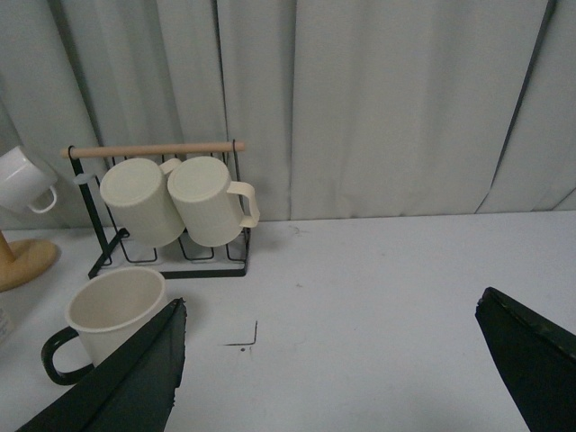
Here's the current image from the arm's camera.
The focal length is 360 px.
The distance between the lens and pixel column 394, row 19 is 453 millimeters.
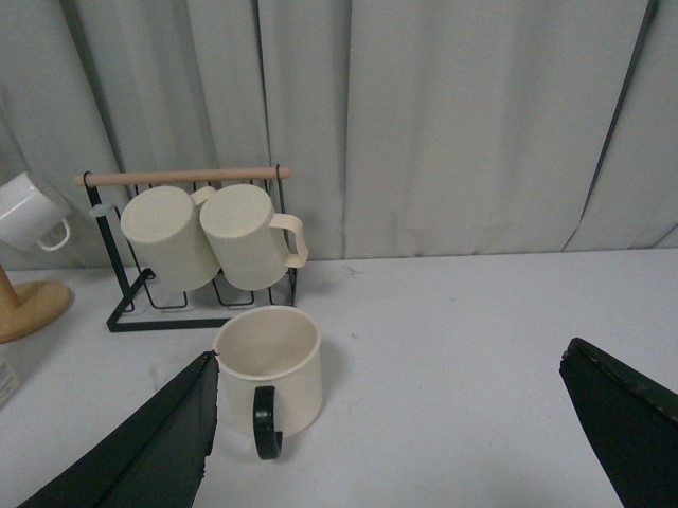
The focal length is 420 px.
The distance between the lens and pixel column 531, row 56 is 475 millimeters.
